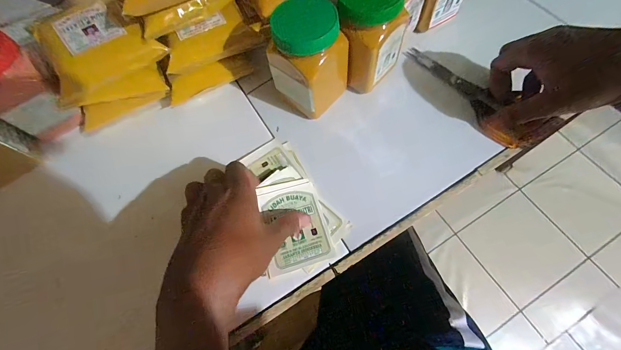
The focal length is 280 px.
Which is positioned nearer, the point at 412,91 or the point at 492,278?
the point at 412,91

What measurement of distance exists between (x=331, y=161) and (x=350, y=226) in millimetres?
75

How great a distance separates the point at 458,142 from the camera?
31.2 cm

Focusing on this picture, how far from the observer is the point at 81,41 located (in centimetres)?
28.1

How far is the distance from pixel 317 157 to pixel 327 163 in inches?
0.55

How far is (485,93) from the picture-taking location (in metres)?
0.324

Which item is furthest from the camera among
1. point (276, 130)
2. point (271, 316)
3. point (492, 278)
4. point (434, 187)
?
point (492, 278)

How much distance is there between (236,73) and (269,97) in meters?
0.051

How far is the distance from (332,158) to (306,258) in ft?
0.359

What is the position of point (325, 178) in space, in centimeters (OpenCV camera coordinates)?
(1.6, 0.3, 30.4)

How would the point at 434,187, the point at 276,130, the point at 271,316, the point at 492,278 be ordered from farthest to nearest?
the point at 492,278
the point at 276,130
the point at 434,187
the point at 271,316

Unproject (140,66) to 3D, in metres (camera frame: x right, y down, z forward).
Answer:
(-0.187, -0.120, 0.311)

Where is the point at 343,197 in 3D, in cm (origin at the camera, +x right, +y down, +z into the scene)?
(3.5, 2.4, 29.6)

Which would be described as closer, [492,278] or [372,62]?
[372,62]

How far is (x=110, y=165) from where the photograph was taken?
1.052 feet

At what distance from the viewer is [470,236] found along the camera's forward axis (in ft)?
3.171

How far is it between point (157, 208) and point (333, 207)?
0.192 metres

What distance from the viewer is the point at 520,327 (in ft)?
2.921

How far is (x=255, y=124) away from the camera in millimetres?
343

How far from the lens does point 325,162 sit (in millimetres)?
310

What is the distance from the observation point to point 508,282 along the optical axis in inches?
35.89

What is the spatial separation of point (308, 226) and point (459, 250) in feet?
2.928
